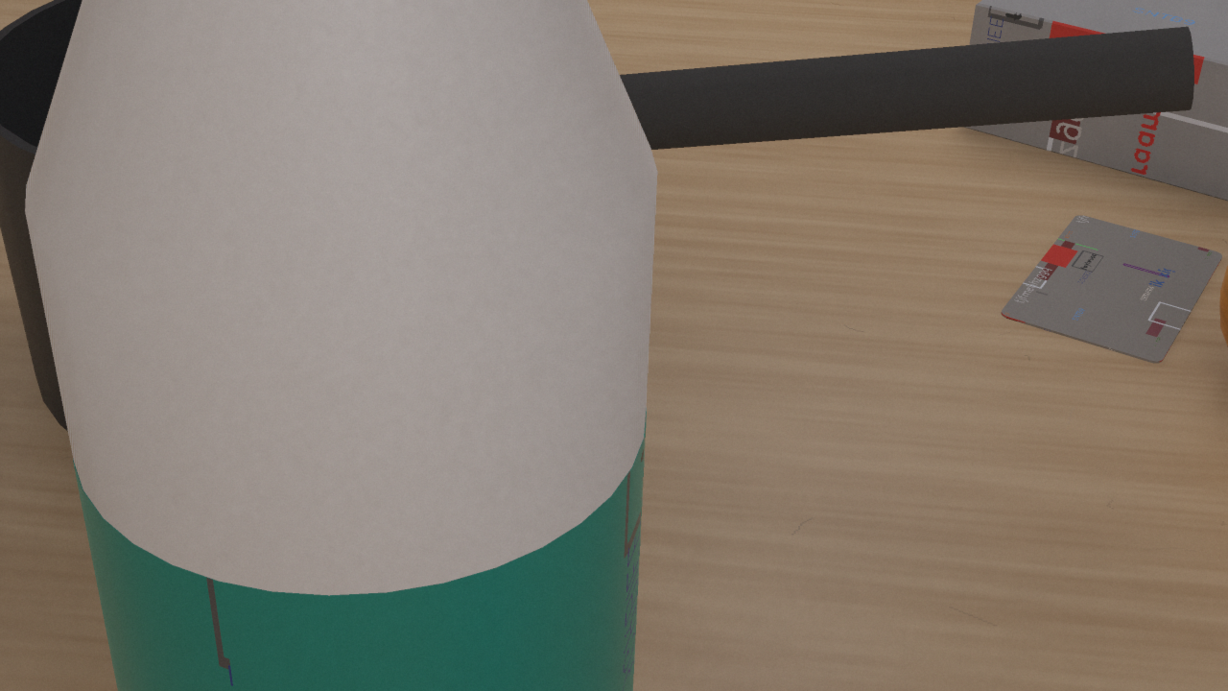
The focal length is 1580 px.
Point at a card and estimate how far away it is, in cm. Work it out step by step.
Pixel: (1114, 288)
Edge pixels: (1039, 263), (1191, 309)
Size in pixels = sqrt((1191 - 1039)^2 + (309 - 263)^2) = 159 px
Real size ≈ 5.3 cm
Depth = focal length * real size / size in pixels = 1580 * 5.3 / 159 = 52.7 cm
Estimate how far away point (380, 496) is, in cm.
17.5
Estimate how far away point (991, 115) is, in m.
0.419
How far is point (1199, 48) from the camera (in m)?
0.592
